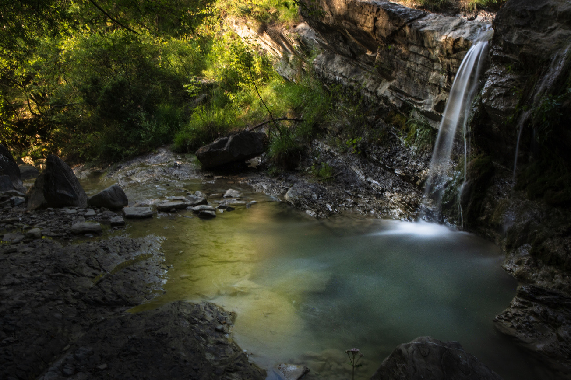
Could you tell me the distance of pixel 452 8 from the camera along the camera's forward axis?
920 cm

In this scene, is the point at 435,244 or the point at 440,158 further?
the point at 440,158

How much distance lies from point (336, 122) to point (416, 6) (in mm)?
3819

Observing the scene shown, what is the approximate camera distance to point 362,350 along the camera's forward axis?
119 inches

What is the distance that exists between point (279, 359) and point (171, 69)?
12.5 m

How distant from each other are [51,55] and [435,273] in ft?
44.5

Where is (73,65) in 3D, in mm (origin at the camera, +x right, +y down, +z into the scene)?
(-7025, -4102, 11703)

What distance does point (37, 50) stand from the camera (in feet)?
38.1

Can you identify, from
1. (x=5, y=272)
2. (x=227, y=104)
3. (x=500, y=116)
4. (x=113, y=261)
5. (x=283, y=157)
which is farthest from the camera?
(x=227, y=104)

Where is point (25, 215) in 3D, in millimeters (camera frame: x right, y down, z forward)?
(-4043, 397, 5379)

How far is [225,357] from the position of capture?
2.57 metres

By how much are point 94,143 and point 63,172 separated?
20.6ft

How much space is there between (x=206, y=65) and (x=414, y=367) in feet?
43.8

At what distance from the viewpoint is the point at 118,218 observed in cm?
549

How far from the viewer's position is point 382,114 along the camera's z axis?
799 centimetres

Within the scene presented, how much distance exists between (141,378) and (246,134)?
24.1ft

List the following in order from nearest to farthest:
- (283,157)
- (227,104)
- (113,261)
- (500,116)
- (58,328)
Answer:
1. (58,328)
2. (113,261)
3. (500,116)
4. (283,157)
5. (227,104)

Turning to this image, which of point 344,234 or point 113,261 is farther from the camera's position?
point 344,234

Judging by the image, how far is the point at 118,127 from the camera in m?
11.8

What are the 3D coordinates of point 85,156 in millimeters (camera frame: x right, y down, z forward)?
(-6854, -1131, 12015)

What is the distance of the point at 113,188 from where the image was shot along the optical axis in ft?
20.5

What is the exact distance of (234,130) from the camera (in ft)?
35.2
